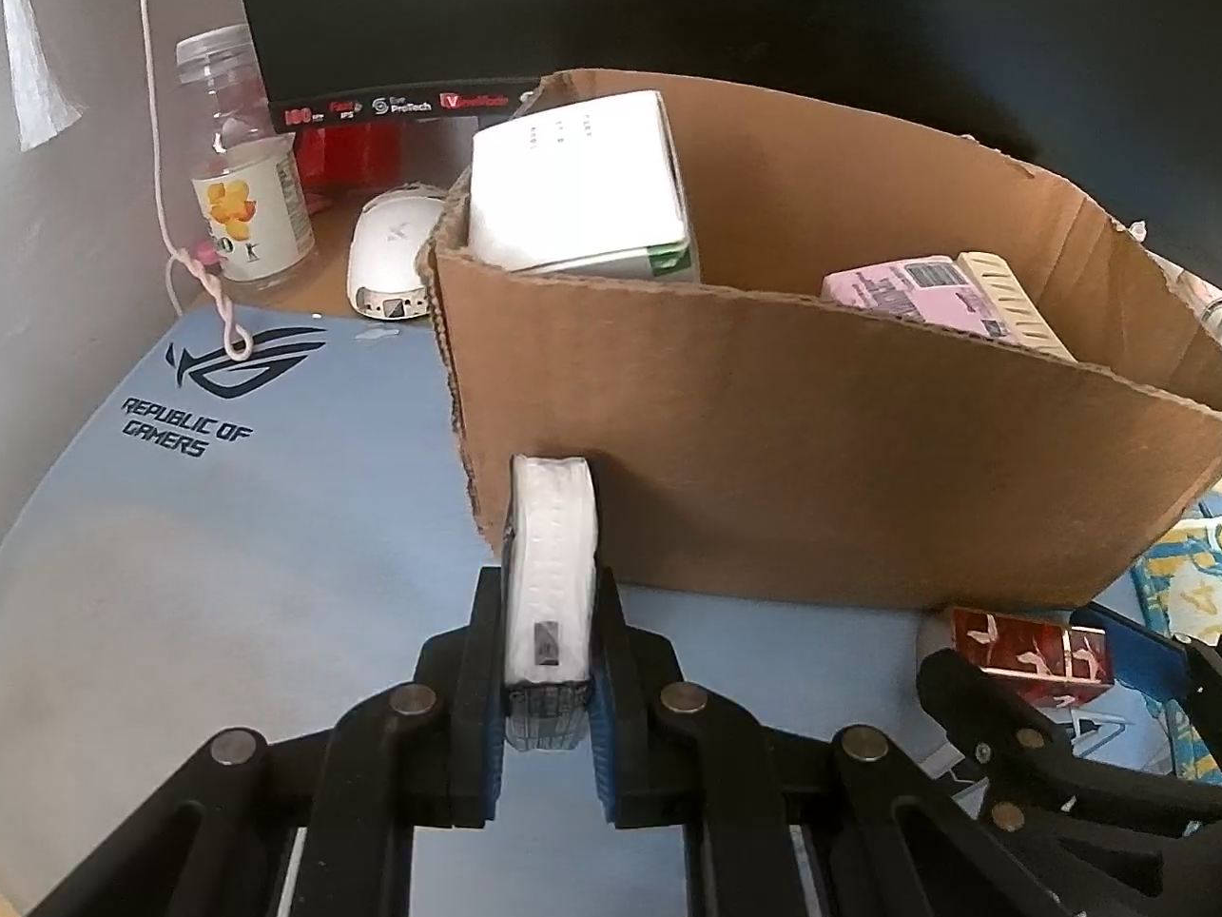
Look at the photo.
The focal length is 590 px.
The white mouse near column 387, row 259 and the pink barcoded box near column 924, row 287 sit about 23 cm from each other.
The plastic bottle and the blue gaming mat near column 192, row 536 differ in depth, and the closer of them is the blue gaming mat.
The z-distance from the camera to the slim flat pack is 10 cm.
